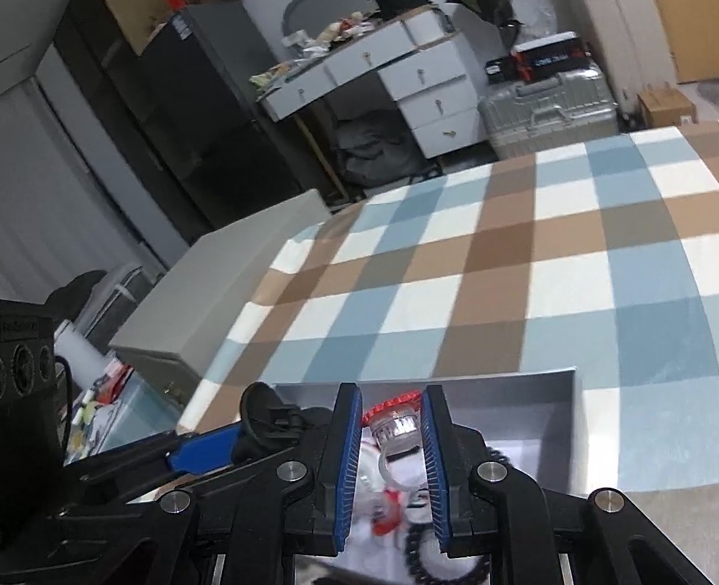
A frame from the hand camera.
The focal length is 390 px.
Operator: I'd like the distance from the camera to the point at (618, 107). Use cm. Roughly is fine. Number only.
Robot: 109
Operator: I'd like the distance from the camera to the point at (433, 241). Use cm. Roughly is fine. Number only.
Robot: 40
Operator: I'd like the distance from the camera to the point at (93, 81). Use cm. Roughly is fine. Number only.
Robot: 197
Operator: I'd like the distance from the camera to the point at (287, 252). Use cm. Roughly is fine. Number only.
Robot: 56
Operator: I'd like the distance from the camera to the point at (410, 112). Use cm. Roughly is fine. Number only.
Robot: 152
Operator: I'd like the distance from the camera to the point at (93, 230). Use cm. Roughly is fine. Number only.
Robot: 278
